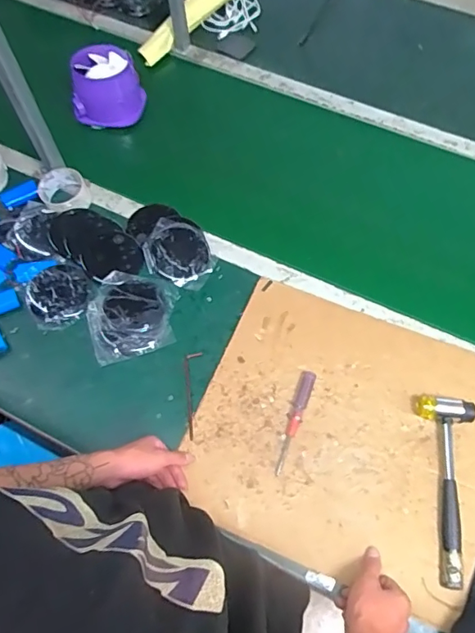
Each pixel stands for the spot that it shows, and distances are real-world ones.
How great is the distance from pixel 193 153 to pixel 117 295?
624 mm

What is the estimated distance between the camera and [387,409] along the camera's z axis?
2.445ft

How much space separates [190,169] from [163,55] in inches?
11.62

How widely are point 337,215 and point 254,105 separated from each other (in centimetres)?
33.7

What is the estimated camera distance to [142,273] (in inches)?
34.53

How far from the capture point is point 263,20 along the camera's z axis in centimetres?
117.5

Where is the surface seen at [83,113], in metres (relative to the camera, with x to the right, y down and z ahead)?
(-0.311, -0.414, 1.010)

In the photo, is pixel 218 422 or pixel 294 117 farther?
pixel 294 117

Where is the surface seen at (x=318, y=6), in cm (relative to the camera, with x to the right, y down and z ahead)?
(20.7, -77.9, 120.3)

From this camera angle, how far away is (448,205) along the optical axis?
3.521 feet

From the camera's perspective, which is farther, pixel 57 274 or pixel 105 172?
pixel 105 172

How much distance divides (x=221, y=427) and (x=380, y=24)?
107.3cm

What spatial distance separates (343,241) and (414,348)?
21.20 inches

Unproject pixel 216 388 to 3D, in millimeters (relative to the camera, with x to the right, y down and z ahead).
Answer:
(-31, 114, 769)

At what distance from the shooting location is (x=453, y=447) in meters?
0.70

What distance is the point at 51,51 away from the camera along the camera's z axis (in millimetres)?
1295

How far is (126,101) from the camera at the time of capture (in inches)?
39.80

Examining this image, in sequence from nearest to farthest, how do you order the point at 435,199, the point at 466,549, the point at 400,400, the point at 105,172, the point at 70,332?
the point at 466,549 < the point at 400,400 < the point at 70,332 < the point at 435,199 < the point at 105,172

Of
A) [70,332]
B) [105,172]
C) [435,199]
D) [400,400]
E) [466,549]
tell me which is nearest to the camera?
[466,549]

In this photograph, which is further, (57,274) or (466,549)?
(57,274)

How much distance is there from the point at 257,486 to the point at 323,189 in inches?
30.91

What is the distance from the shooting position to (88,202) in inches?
36.75

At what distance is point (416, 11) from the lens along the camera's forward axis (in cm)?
121.2
